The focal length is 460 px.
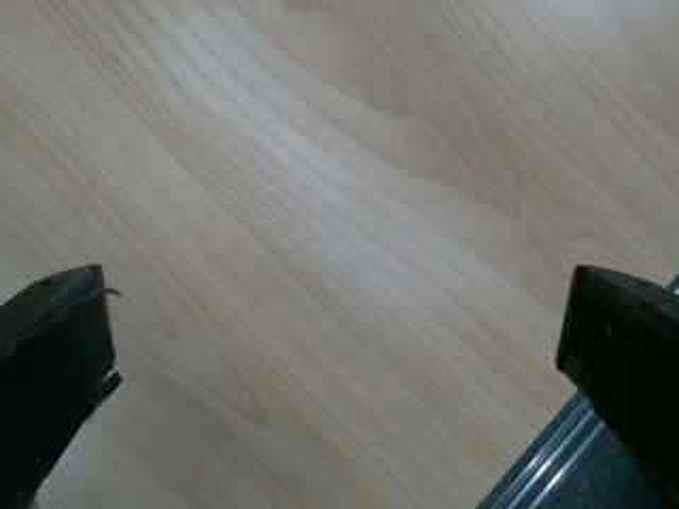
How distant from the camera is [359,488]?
192 millimetres

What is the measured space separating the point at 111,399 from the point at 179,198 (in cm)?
7.9

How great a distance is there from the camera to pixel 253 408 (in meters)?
0.18

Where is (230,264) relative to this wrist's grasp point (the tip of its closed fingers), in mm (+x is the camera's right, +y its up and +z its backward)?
(-40, 3, -60)

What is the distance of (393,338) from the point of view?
0.19 m

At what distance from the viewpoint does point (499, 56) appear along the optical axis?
0.660 feet

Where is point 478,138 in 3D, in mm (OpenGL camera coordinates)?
(58, 49, -200)

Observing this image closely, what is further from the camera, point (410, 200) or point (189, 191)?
point (410, 200)

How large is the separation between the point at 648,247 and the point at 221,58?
0.21 meters

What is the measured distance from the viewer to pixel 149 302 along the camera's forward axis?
6.50 inches

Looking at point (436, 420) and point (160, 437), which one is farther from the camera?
point (436, 420)

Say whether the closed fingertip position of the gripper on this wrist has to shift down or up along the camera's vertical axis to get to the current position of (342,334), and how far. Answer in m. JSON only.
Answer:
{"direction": "down", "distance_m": 0.026}

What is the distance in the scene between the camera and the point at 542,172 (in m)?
0.21

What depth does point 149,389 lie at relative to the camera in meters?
0.17

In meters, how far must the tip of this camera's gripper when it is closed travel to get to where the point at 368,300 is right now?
0.08

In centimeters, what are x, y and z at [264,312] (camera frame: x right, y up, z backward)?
(-2.9, -2.3, -17.8)

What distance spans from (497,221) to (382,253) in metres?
0.05

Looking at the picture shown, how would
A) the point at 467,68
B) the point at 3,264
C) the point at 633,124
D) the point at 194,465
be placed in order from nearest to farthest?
the point at 3,264 → the point at 194,465 → the point at 467,68 → the point at 633,124

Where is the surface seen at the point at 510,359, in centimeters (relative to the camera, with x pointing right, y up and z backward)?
(7.4, -4.6, -21.0)

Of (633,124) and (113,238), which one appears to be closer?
(113,238)

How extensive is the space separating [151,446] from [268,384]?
4.9 centimetres

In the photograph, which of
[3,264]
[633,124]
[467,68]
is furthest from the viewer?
[633,124]

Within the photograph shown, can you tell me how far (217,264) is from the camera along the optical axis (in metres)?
0.17

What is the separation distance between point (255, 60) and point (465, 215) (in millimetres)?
106

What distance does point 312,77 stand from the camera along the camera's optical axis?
0.18 metres

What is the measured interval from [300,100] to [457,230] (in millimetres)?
84

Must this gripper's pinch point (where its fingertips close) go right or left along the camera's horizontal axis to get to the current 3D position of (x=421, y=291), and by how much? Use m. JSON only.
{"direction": "right", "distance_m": 0.035}
